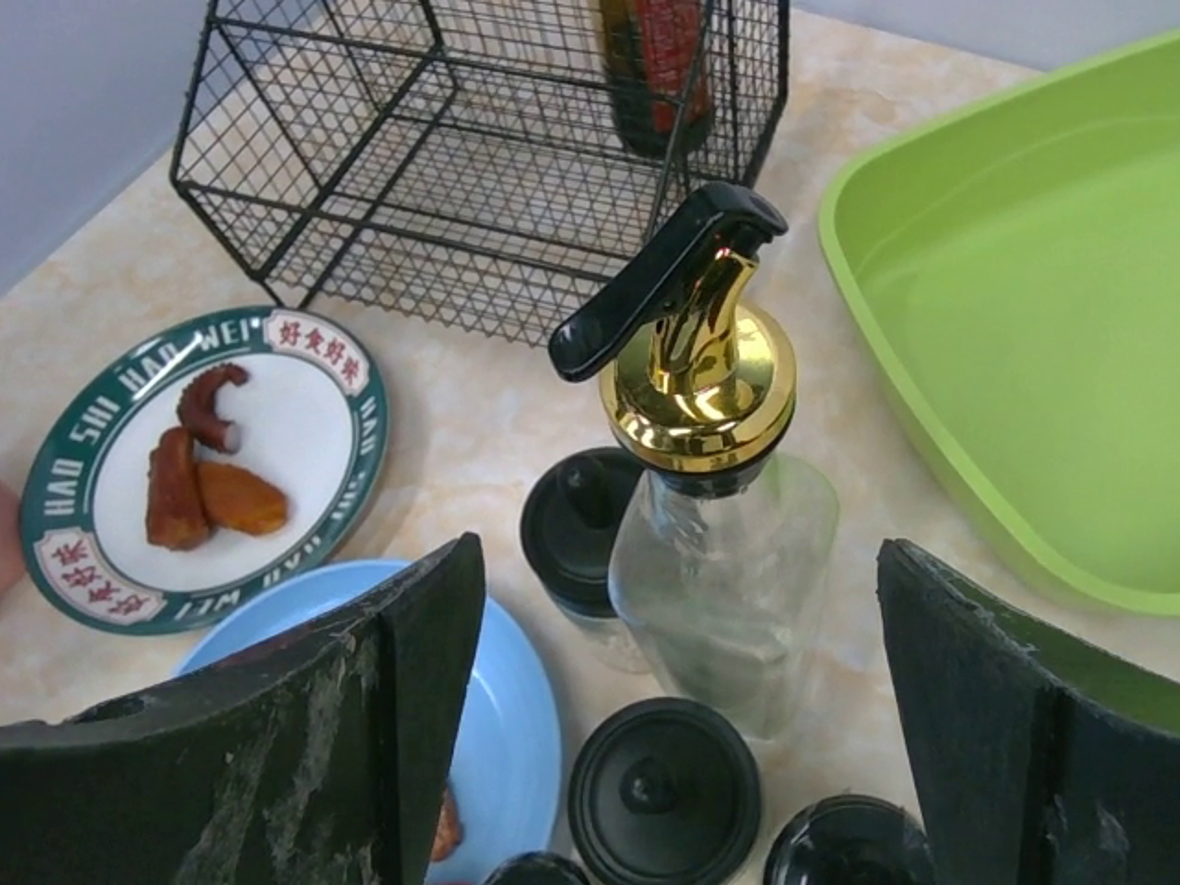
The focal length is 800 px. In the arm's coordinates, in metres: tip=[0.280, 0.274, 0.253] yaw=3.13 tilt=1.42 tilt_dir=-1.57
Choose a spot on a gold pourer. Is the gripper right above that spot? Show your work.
Gold pourer: at (686, 354)
Going straight down, the gripper lands at: (719, 719)
Offset right in the picture ≈ 0.005 m (measured in the arm's xy plane; from this camera angle, the point appears left of the landing spot)
Offset up in the picture ≈ 0.020 m
Picture right, in the arm's axes = (cos(yaw), sin(yaw)) = (cos(3.13), sin(3.13)) = (-1.000, 0.012)
Picture up, in the arm's axes = (-sin(yaw), cos(yaw)) = (-0.012, -1.000)
Move = offset right * picture right + offset up * picture up = 0.005 * (-1.000, 0.012) + 0.020 * (-0.012, -1.000) = (-0.005, -0.020) m
New position = tip + move = (0.280, 0.274) + (-0.005, -0.020) = (0.275, 0.254) m
Distance to move = sqrt((-0.005)^2 + (-0.020)^2) = 0.021 m
Lined up (within 0.02 m)? 0.021 >= 0.02, so no
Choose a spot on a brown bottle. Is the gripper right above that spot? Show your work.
Brown bottle: at (653, 45)
Going straight down, the gripper lands at: (719, 719)
Offset right in the picture ≈ -0.028 m
Offset up in the picture ≈ 0.335 m
Picture right, in the arm's axes = (cos(yaw), sin(yaw)) = (cos(3.13), sin(3.13)) = (-1.000, 0.012)
Picture up, in the arm's axes = (-sin(yaw), cos(yaw)) = (-0.012, -1.000)
Move = offset right * picture right + offset up * picture up = -0.028 * (-1.000, 0.012) + 0.335 * (-0.012, -1.000) = (0.024, -0.335) m
New position = tip + move = (0.280, 0.274) + (0.024, -0.335) = (0.304, -0.061) m
Distance to move = sqrt(0.024^2 + (-0.335)^2) = 0.336 m
Lined up (within 0.02 m)? 0.336 >= 0.02, so no
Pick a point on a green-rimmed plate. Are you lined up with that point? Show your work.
Green-rimmed plate: at (133, 589)
Going straight down, the gripper lands at: (719, 719)
Offset right in the picture ≈ -0.306 m
Offset up in the picture ≈ 0.092 m
Picture right, in the arm's axes = (cos(yaw), sin(yaw)) = (cos(3.13), sin(3.13)) = (-1.000, 0.012)
Picture up, in the arm's axes = (-sin(yaw), cos(yaw)) = (-0.012, -1.000)
Move = offset right * picture right + offset up * picture up = -0.306 * (-1.000, 0.012) + 0.092 * (-0.012, -1.000) = (0.305, -0.096) m
New position = tip + move = (0.280, 0.274) + (0.305, -0.096) = (0.585, 0.178) m
Distance to move = sqrt(0.305^2 + (-0.096)^2) = 0.320 m
Lined up (within 0.02 m)? 0.320 >= 0.02, so no
